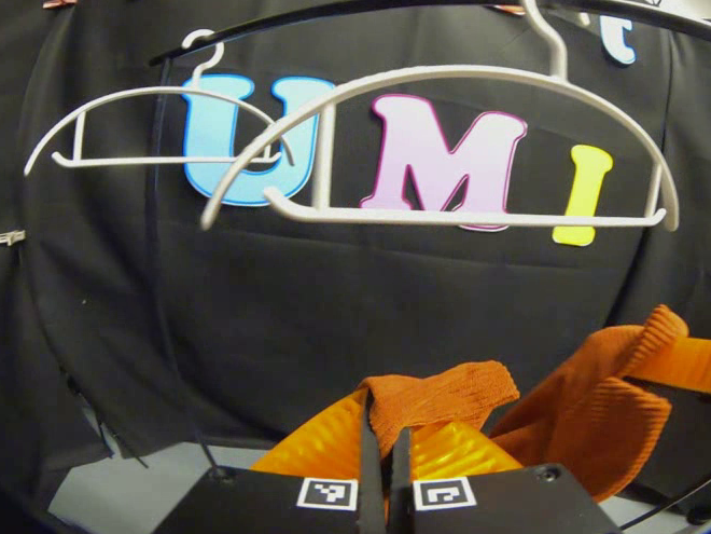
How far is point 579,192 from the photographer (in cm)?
72.6

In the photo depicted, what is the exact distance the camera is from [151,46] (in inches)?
21.08

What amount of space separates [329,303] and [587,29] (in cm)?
109.0

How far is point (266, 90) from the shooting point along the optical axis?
613mm

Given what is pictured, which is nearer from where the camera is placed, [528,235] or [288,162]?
[288,162]

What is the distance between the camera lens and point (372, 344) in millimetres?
804

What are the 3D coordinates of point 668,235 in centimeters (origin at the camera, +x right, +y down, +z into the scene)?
(95.8, -7.3, 73.1)

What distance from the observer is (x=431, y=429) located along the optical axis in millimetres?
107

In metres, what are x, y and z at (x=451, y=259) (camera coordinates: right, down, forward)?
(0.213, -0.016, 0.740)

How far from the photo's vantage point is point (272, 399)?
2.844 feet

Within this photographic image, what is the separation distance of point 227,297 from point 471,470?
729 millimetres

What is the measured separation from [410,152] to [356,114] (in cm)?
14.3

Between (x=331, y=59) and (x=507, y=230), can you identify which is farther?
(x=507, y=230)

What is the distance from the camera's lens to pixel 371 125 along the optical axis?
63.7 cm

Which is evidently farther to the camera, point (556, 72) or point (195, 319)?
point (195, 319)

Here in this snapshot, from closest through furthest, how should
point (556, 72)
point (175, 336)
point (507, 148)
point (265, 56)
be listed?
1. point (556, 72)
2. point (265, 56)
3. point (507, 148)
4. point (175, 336)

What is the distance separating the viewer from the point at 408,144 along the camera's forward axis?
642 millimetres

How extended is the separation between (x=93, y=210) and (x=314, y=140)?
1.942ft

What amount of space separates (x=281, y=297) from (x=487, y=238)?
1.583 feet

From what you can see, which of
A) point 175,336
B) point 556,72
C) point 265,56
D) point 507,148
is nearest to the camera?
point 556,72

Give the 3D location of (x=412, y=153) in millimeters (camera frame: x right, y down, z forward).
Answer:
(113, -258, 651)

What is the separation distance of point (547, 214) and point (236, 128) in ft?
2.490

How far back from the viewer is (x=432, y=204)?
2.286ft
